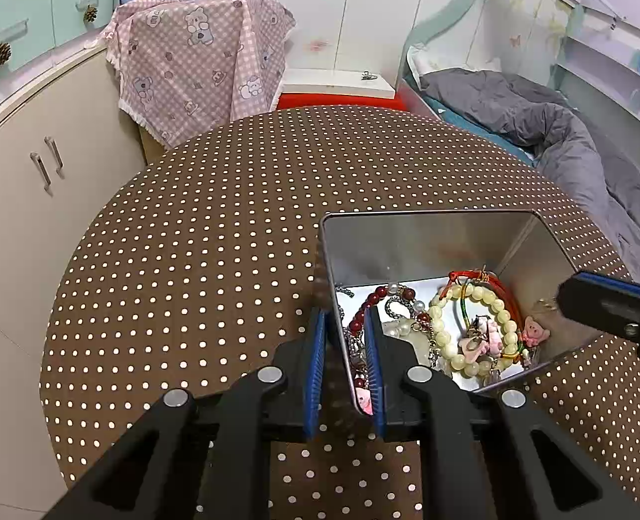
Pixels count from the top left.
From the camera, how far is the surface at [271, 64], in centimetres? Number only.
109.5

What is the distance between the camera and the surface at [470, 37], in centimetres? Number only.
126.6

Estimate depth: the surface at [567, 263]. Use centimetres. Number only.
13.7

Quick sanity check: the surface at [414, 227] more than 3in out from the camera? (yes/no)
yes

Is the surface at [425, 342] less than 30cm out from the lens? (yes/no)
yes

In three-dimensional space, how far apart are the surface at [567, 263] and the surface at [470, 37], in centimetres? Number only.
184.5

